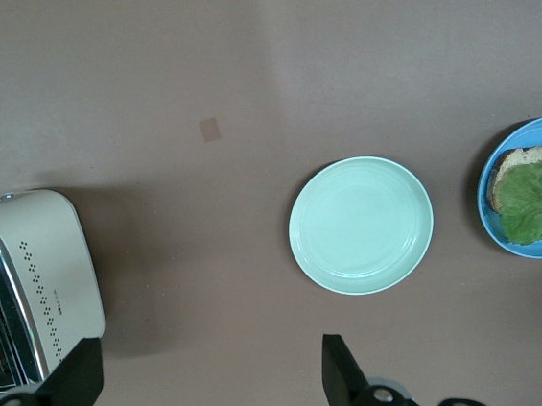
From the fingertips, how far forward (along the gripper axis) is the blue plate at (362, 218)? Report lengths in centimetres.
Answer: Roughly 36.7 centimetres.
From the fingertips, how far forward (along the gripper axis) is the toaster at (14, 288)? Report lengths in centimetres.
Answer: Roughly 20.7 centimetres.
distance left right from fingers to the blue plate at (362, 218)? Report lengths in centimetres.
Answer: 18.6 centimetres right.
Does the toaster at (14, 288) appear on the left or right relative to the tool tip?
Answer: Left.
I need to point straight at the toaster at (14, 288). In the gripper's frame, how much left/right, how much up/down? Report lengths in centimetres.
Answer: 21.7 centimetres left, 4.2 centimetres down.
